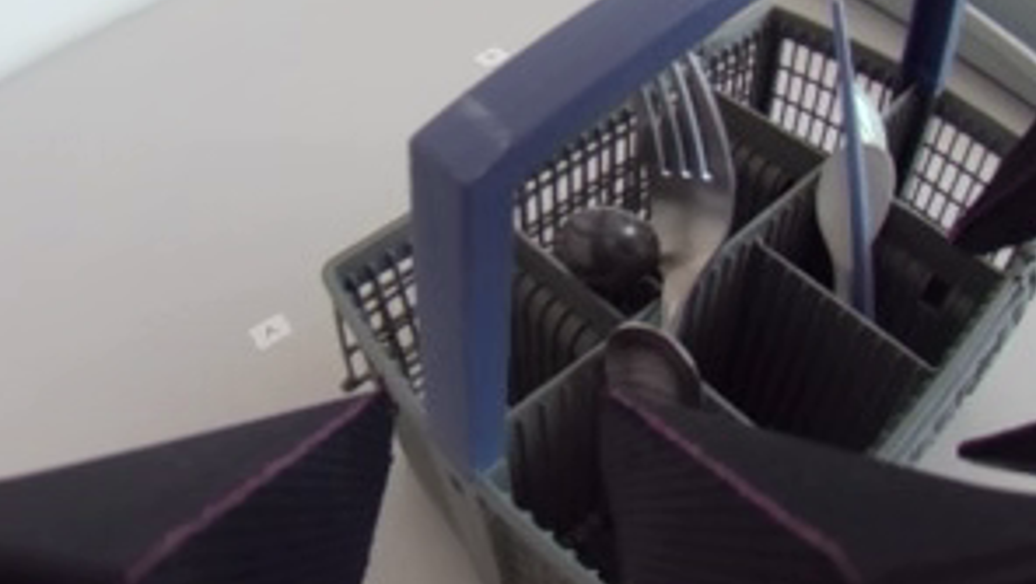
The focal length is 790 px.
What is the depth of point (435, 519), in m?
0.288
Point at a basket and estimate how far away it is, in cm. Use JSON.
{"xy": [841, 379], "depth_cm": 22.1}
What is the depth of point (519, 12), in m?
0.540
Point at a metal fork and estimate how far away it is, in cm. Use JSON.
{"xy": [684, 155], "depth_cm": 20.0}
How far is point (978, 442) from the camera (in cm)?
12.7
